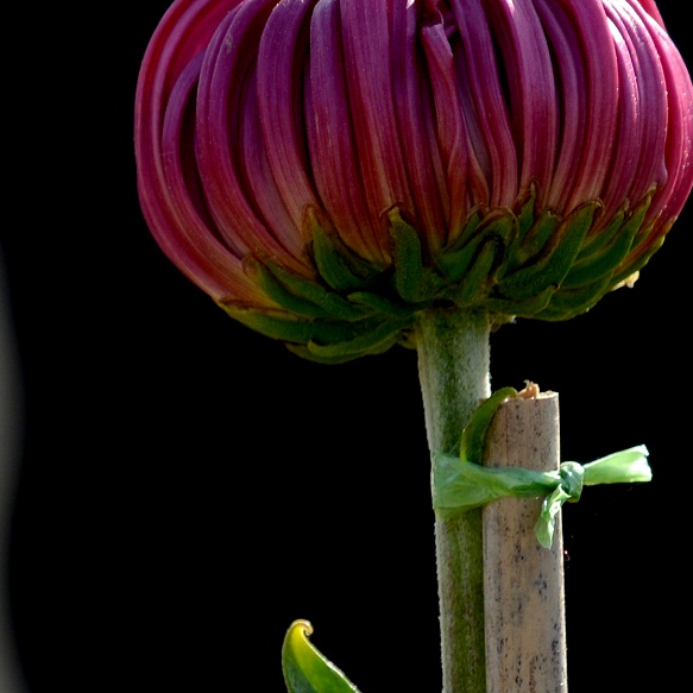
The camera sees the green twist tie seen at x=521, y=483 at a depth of 9.7 inches.
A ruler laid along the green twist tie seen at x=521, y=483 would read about 0.9 inches.
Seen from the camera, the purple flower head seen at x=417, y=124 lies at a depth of 9.3 inches.
